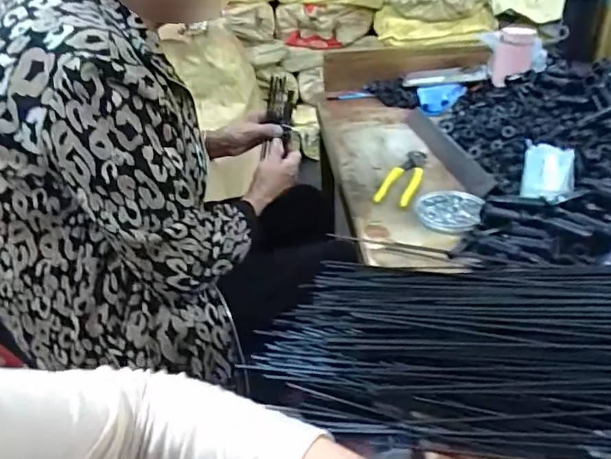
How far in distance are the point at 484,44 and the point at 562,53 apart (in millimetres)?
164

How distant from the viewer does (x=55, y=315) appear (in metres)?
0.690

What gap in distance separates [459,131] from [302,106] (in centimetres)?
156.7

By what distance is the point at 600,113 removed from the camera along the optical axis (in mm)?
777

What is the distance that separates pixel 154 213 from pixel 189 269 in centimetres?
8.9

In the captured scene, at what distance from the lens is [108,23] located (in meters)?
0.603

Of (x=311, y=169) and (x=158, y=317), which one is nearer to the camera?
(x=158, y=317)

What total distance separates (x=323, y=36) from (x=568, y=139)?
62.97 inches

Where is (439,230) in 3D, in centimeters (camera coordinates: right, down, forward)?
(16.9, 0.1, 65.5)

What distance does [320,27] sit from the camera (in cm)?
216.5

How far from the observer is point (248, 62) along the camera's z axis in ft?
7.205

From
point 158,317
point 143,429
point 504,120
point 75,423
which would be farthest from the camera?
point 504,120

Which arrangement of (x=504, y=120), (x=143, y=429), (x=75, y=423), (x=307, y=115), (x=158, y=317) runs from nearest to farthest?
(x=75, y=423), (x=143, y=429), (x=158, y=317), (x=504, y=120), (x=307, y=115)

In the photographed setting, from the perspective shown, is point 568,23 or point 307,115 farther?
point 307,115

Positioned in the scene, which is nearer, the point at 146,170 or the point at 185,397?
the point at 185,397

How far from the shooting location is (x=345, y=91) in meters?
1.109

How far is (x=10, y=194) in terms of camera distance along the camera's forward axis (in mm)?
638

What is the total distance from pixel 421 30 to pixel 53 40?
5.695 feet

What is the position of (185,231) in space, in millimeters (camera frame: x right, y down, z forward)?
(-150, 3, 654)

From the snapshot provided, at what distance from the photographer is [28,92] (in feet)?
1.880

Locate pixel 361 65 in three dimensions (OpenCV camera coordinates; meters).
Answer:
(0.118, -0.345, 1.100)

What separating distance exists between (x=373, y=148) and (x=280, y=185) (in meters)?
0.175

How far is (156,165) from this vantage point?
0.619m
